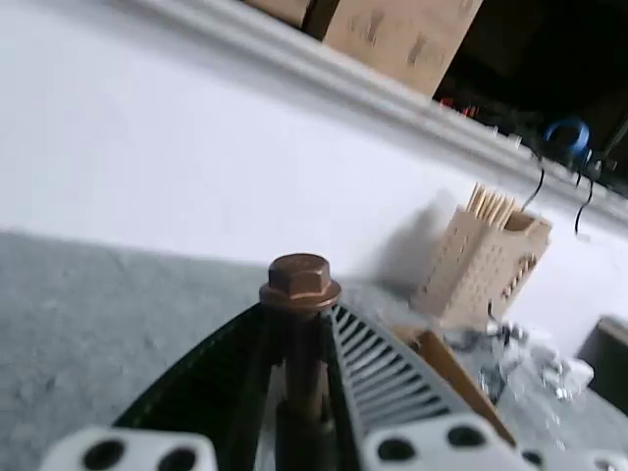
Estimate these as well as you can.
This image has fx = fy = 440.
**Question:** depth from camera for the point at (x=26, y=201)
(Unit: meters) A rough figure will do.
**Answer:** 0.40 meters

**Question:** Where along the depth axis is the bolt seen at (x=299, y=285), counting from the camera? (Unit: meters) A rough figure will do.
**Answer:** 0.12 meters

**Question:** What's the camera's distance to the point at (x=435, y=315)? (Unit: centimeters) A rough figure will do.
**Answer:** 62 centimeters

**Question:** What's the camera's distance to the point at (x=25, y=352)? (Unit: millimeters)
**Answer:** 282 millimeters

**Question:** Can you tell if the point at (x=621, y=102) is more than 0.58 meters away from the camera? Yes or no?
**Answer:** Yes

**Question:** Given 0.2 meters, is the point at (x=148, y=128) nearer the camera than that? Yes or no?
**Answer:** No

